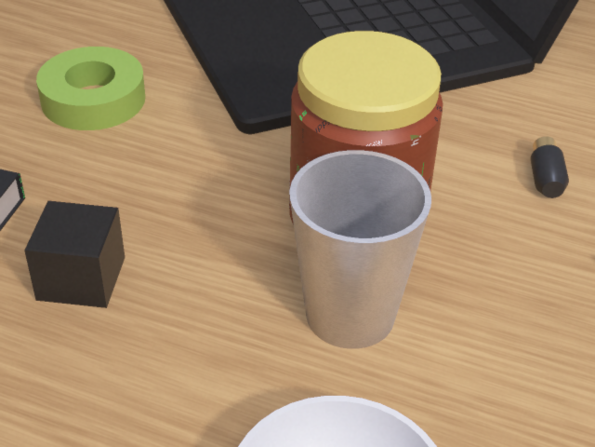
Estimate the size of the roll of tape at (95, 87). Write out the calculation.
Physical size ≈ 6.5 cm
Edges: (39, 94), (143, 82)
Apparent size = √((143 - 39)² + (94 - 82)²) = 105 px
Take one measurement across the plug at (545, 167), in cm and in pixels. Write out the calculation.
Physical size ≈ 1.9 cm
Edges: (532, 170), (564, 163)
Apparent size = √((564 - 532)² + (170 - 163)²) = 33 px
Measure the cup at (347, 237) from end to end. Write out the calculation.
Physical size ≈ 9.6 cm
Edges: (317, 334), (374, 152)
Apparent size = √((374 - 317)² + (334 - 152)²) = 191 px
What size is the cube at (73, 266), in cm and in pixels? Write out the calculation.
Physical size ≈ 5.2 cm
Edges: (69, 304), (80, 204)
Apparent size = √((80 - 69)² + (304 - 204)²) = 101 px
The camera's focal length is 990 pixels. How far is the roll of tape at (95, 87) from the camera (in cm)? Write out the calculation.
Depth = focal length · physical size / apparent size = 990 · 6.5 / 105 = 61.3 cm
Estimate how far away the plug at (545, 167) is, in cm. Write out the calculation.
Depth = focal length · physical size / apparent size = 990 · 1.9 / 33 = 57.0 cm
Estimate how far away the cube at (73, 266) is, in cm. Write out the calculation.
Depth = focal length · physical size / apparent size = 990 · 5.2 / 101 = 51.0 cm
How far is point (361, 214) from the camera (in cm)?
50.2
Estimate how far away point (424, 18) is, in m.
0.71
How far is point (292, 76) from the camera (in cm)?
65.4
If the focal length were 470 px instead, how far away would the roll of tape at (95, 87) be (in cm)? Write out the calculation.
Depth = focal length · physical size / apparent size = 470 · 6.5 / 105 = 29.1 cm
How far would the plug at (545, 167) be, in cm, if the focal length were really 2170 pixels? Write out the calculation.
Depth = focal length · physical size / apparent size = 2170 · 1.9 / 33 = 124.9 cm
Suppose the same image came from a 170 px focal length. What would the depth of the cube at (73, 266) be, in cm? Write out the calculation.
Depth = focal length · physical size / apparent size = 170 · 5.2 / 101 = 8.8 cm
